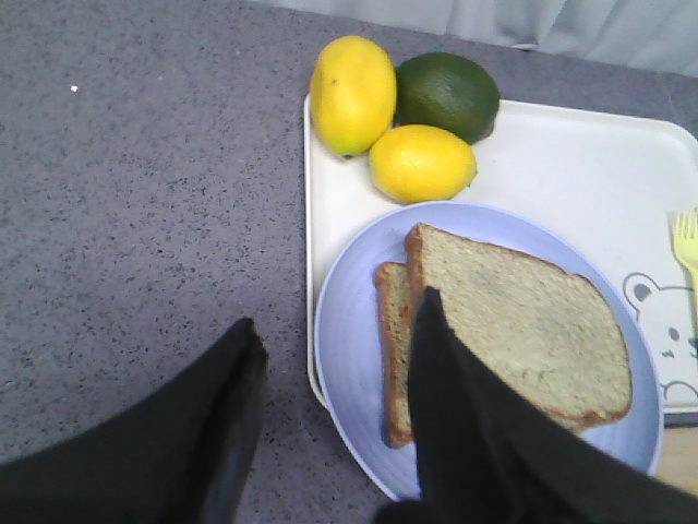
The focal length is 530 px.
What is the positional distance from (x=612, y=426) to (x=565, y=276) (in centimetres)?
9.8

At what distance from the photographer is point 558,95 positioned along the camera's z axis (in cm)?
51.2

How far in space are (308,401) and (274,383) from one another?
23 millimetres

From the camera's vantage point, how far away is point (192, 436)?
74 mm

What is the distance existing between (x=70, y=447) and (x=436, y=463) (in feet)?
0.210

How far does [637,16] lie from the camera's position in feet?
1.612

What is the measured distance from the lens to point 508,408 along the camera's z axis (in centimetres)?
8.5

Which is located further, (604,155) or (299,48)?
(604,155)

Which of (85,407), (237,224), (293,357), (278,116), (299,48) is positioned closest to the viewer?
(85,407)

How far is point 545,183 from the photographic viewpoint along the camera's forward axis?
0.458 m

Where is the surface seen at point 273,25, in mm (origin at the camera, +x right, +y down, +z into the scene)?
(-65, -179, 455)

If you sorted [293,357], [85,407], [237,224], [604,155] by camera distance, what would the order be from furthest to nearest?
[604,155], [237,224], [293,357], [85,407]

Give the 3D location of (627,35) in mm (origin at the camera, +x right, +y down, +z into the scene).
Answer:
(264, -192, 513)

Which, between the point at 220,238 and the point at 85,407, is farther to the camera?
the point at 220,238

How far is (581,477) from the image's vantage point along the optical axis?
0.220 feet

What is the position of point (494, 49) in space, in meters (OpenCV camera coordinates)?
(0.139, -0.181, 0.518)

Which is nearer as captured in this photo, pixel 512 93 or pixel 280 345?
pixel 280 345

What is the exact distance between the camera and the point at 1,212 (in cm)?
33.1

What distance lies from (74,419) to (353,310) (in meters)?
0.171

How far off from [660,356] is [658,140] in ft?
0.716

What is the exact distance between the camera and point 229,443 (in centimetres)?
8.9

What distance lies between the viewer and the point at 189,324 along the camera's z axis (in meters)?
0.331

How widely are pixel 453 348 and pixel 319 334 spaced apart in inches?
8.33
